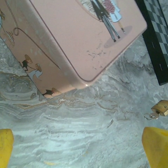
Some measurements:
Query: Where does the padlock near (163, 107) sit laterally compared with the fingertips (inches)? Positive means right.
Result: +5.8
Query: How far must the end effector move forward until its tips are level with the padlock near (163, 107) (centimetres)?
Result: 12.4
